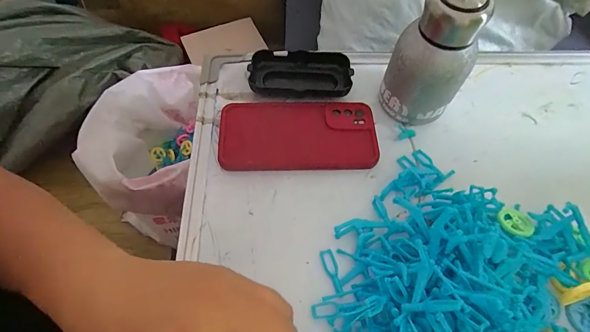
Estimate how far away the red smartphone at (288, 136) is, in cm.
35.0
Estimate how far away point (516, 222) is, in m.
0.297
